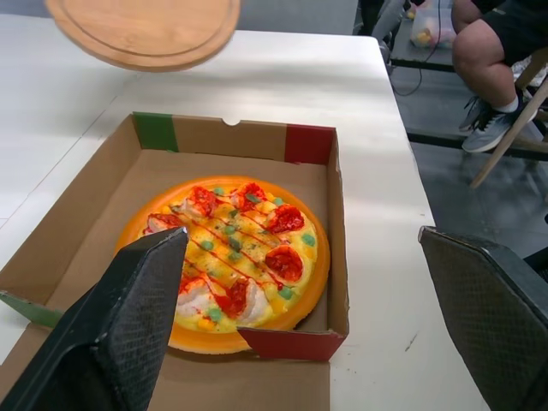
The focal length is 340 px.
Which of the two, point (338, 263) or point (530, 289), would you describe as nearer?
point (530, 289)

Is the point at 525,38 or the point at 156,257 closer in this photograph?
the point at 156,257

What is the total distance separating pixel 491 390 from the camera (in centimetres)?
7.1

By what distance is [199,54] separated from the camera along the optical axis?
32.6 centimetres

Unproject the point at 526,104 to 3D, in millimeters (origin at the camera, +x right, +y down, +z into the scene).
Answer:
(848, -344, 1111)

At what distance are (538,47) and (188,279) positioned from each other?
1193mm

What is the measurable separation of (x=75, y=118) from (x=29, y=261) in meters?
0.233

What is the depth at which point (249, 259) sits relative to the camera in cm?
25.1

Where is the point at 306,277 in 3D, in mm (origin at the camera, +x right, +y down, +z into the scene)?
(24, 51, 243)

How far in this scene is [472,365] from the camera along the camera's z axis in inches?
3.06

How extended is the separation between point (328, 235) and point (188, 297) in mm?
127

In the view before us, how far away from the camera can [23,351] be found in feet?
0.693

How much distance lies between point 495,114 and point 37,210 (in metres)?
1.347

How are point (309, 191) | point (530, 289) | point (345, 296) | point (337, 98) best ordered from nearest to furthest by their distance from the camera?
point (530, 289) < point (345, 296) < point (309, 191) < point (337, 98)

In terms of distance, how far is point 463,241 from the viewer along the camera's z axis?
3.15 inches

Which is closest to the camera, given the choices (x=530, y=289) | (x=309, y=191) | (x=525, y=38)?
(x=530, y=289)

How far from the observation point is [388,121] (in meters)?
0.429

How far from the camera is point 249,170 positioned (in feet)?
1.140

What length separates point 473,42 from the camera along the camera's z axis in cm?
99.8

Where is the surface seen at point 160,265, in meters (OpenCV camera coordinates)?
(-0.027, 0.014, 0.080)

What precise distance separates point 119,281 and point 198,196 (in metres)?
0.226

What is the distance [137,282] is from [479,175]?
1.443 m

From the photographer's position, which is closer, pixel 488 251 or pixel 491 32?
pixel 488 251
